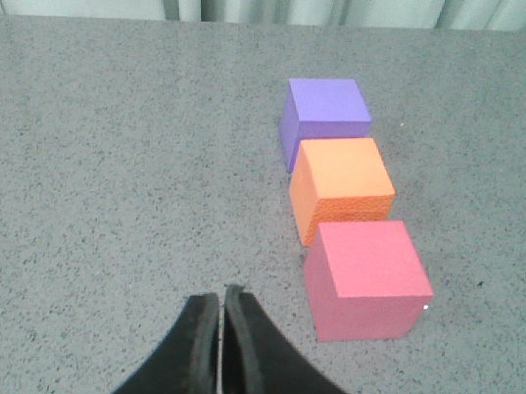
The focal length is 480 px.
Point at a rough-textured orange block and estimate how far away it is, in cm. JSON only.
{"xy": [340, 180], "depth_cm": 35.1}
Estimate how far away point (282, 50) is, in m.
0.576
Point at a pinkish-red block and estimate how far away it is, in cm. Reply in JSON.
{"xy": [368, 286], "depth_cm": 29.3}
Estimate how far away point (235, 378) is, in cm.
9.2
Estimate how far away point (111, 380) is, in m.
0.307
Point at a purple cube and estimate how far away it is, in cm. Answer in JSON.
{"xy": [324, 108], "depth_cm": 40.8}
